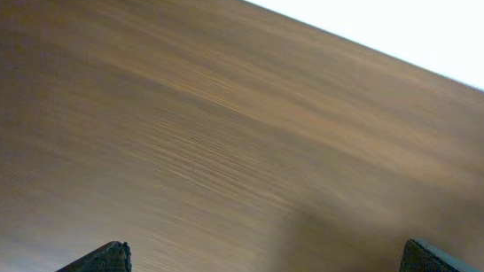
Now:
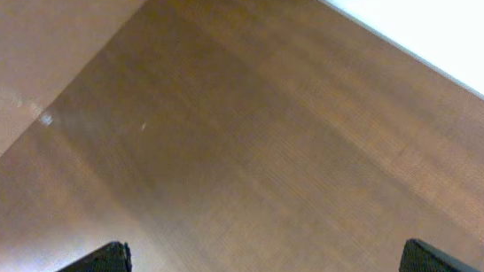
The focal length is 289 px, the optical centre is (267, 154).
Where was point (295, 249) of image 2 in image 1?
[121, 197]
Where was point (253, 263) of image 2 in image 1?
[83, 226]
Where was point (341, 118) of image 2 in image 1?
[131, 59]
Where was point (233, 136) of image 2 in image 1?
[22, 109]
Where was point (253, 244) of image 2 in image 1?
[77, 208]
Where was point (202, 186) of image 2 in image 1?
[2, 172]
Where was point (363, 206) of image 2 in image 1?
[172, 135]
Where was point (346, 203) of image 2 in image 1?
[156, 138]
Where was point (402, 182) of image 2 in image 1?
[200, 102]
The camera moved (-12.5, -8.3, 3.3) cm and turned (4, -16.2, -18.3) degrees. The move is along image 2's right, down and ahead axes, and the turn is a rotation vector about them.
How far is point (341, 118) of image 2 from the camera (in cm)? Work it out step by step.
Match in image 1: (131, 59)
Lens distortion: small
With the camera's turn undone = (131, 59) rotated by (-4, 16.2, 18.3) degrees = (251, 65)
Disparity in x = 251 - 341 = -90 px
Pixels from centre = 251 - 267 = -16 px
Depth = (focal length * move right - pixels from centre * move ahead) / disparity = (289 * (-12.5) - (-16) * 3.3) / (-90) = (-3612.5 - (-52.8)) / (-90) = -3559.7 / (-90) = 39.6 cm
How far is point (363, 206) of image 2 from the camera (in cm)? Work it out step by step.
Match in image 1: (172, 135)
Lens distortion: small
With the camera's turn undone = (172, 135) rotated by (-4, 16.2, 18.3) degrees = (263, 141)
Disparity in x = 263 - 363 = -100 px
Pixels from centre = 263 - 267 = -4 px
Depth = (focal length * move right - pixels from centre * move ahead) / disparity = (289 * (-12.5) - (-4) * 3.3) / (-100) = (-3612.5 - (-13.2)) / (-100) = -3599.3 / (-100) = 36.0 cm
